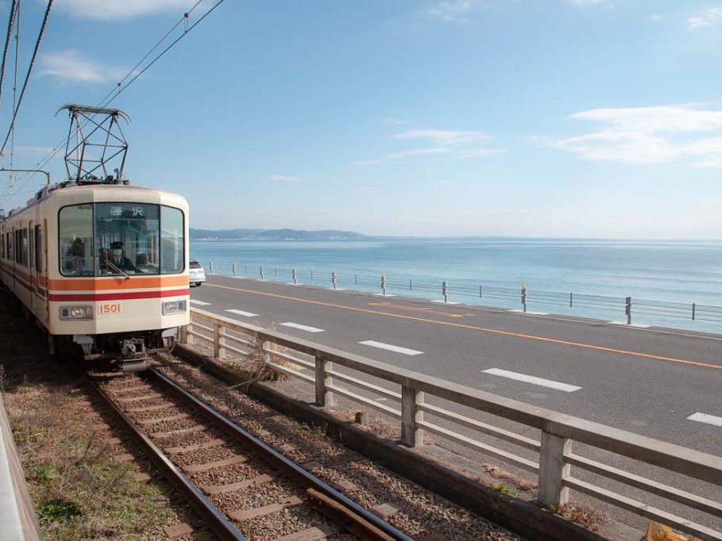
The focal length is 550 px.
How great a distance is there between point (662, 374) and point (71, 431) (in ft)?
33.9

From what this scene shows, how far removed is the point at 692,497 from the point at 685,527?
0.23m

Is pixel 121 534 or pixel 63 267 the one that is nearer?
pixel 121 534

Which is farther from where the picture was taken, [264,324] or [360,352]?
[264,324]

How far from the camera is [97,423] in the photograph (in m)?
7.81

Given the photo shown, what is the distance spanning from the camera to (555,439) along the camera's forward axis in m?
4.69

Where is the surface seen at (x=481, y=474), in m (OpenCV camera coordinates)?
(1.19, 2.03, 5.48)

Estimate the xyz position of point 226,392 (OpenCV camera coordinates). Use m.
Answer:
(-2.23, 2.03, 9.10)

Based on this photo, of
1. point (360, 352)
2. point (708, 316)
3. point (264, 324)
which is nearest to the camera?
point (360, 352)

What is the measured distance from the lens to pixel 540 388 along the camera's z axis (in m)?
9.82

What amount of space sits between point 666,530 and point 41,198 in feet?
37.1

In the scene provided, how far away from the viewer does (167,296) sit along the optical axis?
986 centimetres

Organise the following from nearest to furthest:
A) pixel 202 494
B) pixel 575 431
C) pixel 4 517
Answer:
1. pixel 4 517
2. pixel 575 431
3. pixel 202 494

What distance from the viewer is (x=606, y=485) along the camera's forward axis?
589 centimetres

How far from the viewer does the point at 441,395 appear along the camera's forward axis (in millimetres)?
5696

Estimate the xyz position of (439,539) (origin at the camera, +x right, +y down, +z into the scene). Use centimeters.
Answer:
(65, 223, 457)

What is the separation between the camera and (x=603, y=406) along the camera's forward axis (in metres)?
8.74

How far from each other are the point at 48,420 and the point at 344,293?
20288mm

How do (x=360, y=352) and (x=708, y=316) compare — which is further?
(x=708, y=316)

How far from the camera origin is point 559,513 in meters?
4.59

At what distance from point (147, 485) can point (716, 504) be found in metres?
5.11

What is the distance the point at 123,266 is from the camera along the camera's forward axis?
9.46 m

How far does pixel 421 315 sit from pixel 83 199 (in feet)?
41.8
